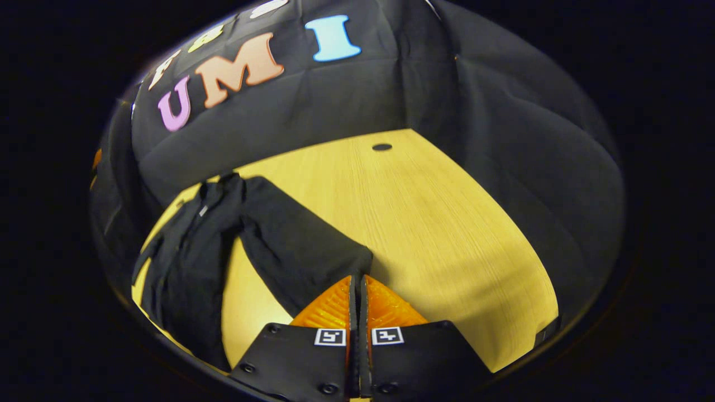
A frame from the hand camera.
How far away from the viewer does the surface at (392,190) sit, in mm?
313 mm
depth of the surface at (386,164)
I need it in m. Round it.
0.39 m
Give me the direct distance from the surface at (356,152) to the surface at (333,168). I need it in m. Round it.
0.11 m
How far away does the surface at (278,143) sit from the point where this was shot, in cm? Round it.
61 cm
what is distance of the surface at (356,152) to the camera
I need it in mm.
474 mm
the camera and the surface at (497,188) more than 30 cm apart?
yep
